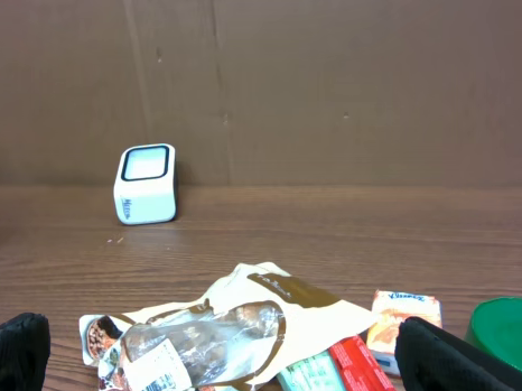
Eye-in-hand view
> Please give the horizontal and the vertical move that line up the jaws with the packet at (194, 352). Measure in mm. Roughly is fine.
left: 24 millimeters, then down: 149 millimeters
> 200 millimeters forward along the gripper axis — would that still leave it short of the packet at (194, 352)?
no
